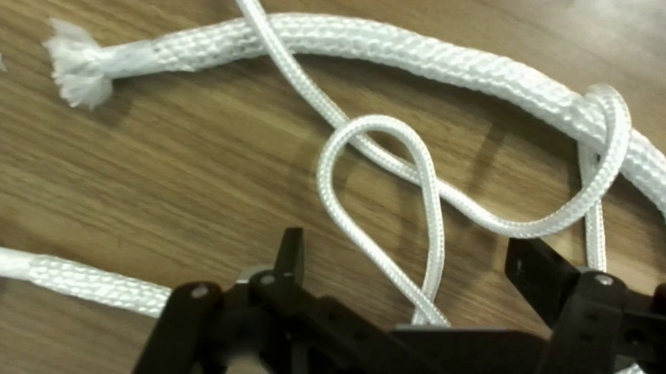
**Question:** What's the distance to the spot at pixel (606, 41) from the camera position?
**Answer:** 14.7cm.

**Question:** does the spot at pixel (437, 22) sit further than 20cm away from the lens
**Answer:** Nope.

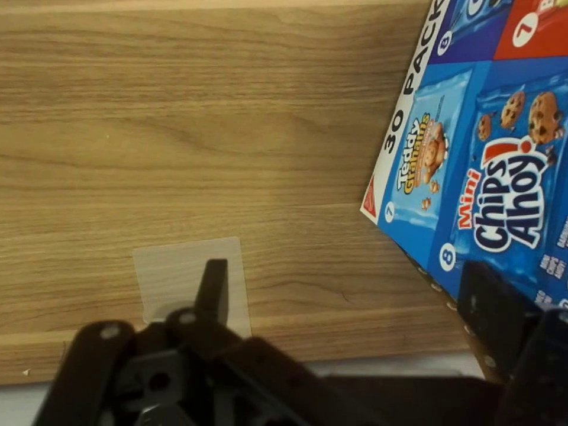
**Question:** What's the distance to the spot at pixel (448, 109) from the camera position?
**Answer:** 26.2cm.

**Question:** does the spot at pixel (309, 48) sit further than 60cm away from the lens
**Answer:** Nope.

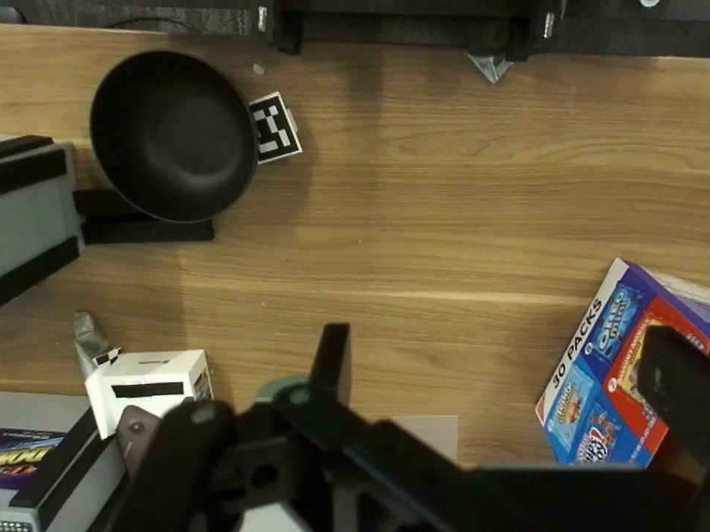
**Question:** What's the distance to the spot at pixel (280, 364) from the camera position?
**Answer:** 73.7cm.

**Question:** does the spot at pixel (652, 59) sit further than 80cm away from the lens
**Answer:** Nope.

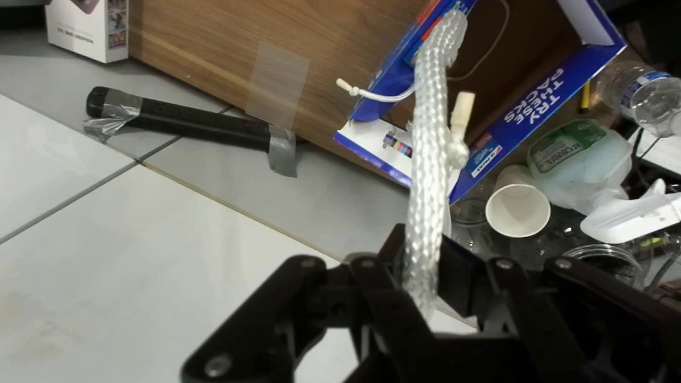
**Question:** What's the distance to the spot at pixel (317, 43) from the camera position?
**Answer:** 64.1cm.

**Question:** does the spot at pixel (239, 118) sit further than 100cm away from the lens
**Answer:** Nope.

